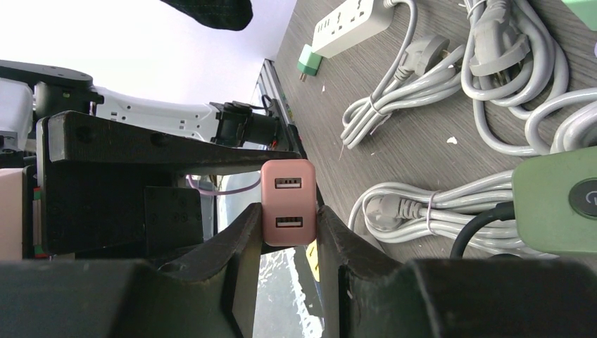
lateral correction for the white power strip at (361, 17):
right
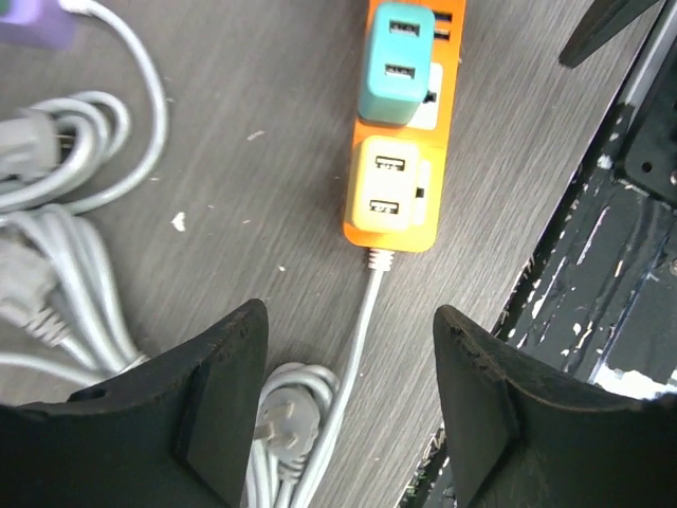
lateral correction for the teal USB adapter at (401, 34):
right
